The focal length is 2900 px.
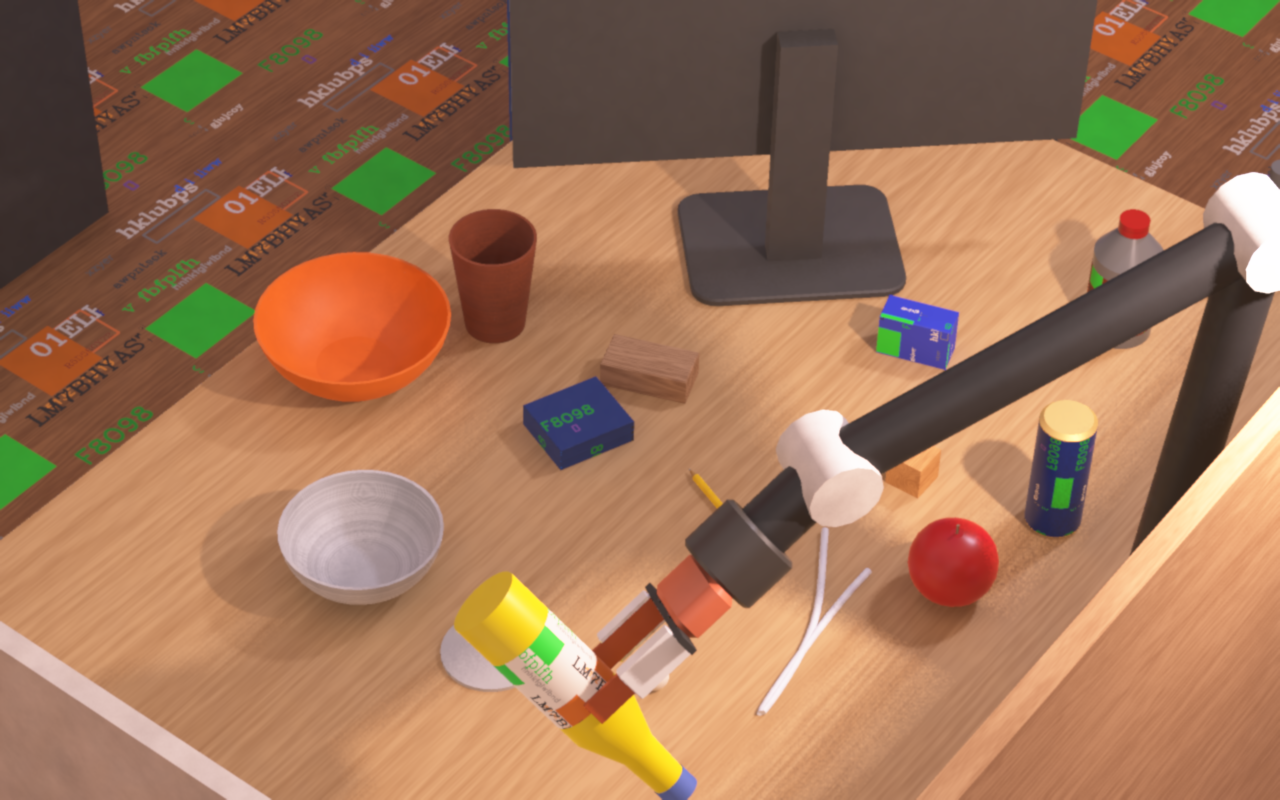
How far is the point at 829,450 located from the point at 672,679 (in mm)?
439

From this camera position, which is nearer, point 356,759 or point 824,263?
point 356,759

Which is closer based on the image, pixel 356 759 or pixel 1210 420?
pixel 1210 420

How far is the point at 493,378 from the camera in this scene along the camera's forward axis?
2832mm

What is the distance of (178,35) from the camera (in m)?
4.433

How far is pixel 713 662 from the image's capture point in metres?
2.572

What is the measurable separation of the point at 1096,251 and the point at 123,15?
2.103m

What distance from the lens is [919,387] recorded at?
7.194 feet

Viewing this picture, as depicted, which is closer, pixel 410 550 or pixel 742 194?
pixel 410 550

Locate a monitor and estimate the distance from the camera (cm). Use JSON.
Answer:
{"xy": [789, 112], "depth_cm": 281.6}

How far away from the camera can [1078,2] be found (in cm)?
279.3

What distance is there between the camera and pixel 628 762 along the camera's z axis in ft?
7.336

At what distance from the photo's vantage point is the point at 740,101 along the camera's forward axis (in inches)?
111.59

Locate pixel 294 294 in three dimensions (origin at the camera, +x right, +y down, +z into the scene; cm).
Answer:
(-34.0, -10.4, 285.1)

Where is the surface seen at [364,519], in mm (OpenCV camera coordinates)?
(-254, 110, 2672)

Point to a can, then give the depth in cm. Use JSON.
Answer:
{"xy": [1060, 468], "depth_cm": 262.0}

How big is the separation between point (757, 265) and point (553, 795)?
701mm

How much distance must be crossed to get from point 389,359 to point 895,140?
1.797 feet

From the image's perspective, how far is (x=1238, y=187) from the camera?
2.146 meters
